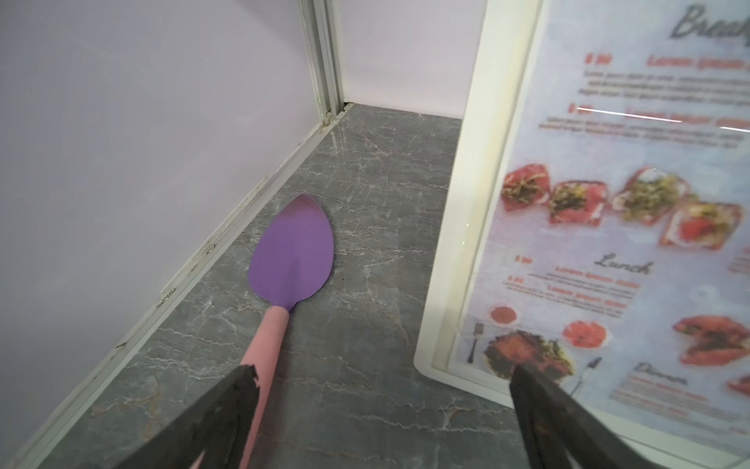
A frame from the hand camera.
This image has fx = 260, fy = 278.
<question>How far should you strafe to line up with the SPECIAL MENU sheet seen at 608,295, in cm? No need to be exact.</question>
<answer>I'd say 9 centimetres to the right.</answer>
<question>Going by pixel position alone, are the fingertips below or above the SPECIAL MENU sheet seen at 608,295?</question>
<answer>In the 2D image, the fingertips are below the SPECIAL MENU sheet seen at 608,295.</answer>
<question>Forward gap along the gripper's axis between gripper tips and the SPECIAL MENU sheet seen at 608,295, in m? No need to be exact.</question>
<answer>The SPECIAL MENU sheet seen at 608,295 is 0.02 metres ahead.</answer>
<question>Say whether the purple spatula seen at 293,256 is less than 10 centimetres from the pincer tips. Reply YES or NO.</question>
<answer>NO</answer>
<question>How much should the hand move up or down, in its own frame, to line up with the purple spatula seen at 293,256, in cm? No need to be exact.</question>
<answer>The gripper's vertical error to the purple spatula seen at 293,256, expressed in its own frame, is 3 centimetres down.</answer>
